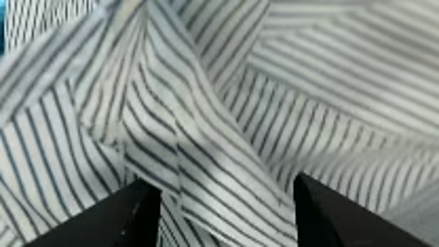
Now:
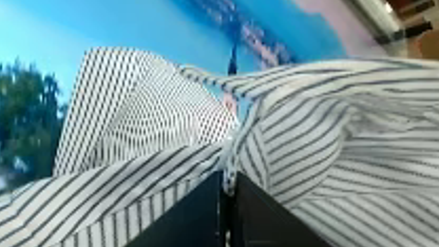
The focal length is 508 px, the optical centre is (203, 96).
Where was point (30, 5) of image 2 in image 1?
out of view
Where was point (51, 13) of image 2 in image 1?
out of view
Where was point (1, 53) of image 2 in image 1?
out of view
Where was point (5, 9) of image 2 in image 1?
out of view
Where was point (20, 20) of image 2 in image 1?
out of view
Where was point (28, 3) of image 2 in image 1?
out of view
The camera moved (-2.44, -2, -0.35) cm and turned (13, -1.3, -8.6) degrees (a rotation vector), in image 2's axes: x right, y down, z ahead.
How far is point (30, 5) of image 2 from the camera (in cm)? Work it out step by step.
In image 1: out of view, so can't triangulate
Depth by eye ≈ 40.9 cm
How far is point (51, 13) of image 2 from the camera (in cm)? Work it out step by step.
In image 1: out of view, so can't triangulate
Depth by eye ≈ 42.4 cm
